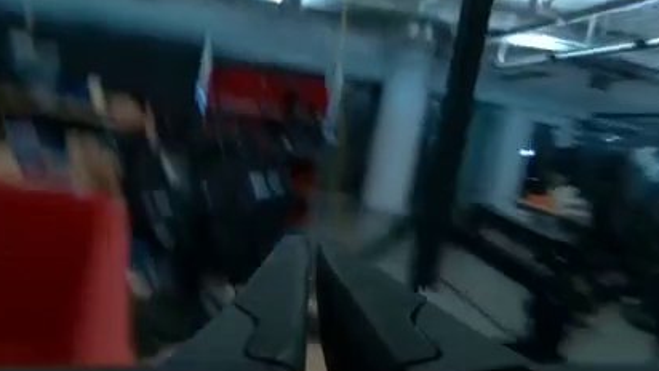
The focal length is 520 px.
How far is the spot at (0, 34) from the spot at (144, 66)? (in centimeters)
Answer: 134.1 cm
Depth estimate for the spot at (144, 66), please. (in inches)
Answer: 193.4 in
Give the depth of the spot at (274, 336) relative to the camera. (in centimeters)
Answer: 6.4 cm
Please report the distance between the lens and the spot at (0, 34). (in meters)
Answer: 4.434 m
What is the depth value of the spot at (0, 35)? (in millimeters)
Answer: 4435 mm
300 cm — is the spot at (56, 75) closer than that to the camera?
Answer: No
